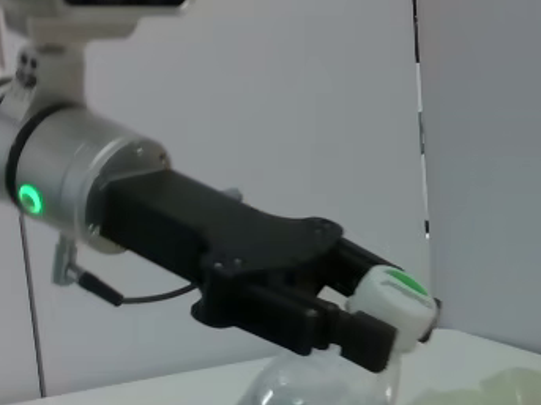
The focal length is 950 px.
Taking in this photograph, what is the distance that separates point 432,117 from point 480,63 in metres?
0.094

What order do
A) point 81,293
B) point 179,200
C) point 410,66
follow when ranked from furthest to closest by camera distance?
point 410,66 → point 81,293 → point 179,200

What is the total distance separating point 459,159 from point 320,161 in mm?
139

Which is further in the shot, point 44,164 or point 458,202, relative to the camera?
point 458,202

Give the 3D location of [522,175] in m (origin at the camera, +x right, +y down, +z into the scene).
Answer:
(0.231, -0.025, 0.863)

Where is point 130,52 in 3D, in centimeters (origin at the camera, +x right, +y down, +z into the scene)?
(-12.4, -13.2, 87.8)

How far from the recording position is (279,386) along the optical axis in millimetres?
402

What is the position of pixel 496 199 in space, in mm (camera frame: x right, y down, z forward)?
(215, -4, 902)

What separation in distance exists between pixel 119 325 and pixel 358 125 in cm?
31.0

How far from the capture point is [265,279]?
0.361 m

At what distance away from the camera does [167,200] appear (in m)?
0.399

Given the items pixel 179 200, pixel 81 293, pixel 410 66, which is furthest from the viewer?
pixel 410 66

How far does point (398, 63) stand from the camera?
0.985 meters

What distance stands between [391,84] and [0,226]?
1.334 ft

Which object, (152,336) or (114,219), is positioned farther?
(152,336)

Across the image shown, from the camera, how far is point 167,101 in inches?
35.21

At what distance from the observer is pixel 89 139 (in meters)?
0.417

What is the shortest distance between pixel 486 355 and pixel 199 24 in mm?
404

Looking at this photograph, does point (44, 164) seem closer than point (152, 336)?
Yes

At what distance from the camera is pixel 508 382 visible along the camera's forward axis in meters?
0.575

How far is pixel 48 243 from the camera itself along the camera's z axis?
856 millimetres

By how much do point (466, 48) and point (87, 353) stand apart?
458mm

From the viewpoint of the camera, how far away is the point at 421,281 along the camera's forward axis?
100.9 centimetres
